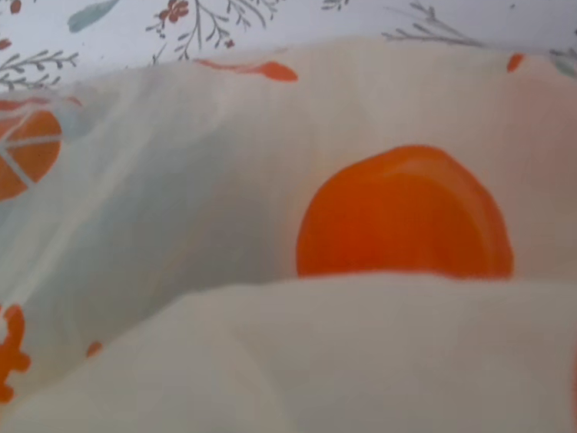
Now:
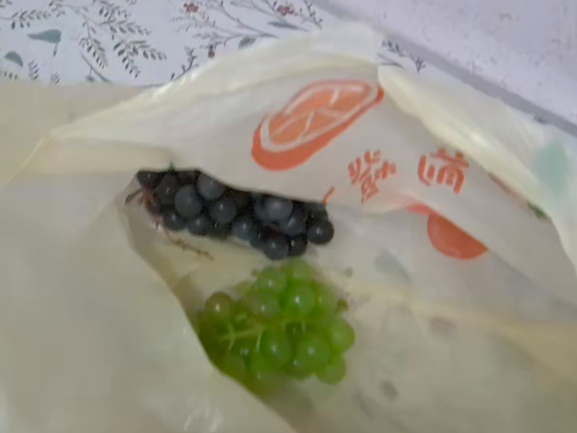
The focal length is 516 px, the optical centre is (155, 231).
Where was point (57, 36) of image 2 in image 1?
out of view
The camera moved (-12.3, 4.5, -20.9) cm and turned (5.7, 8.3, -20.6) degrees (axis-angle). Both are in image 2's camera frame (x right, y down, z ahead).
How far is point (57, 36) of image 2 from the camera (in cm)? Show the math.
Same point in image 1: out of view, so can't triangulate
Depth by eye ≈ 47.9 cm
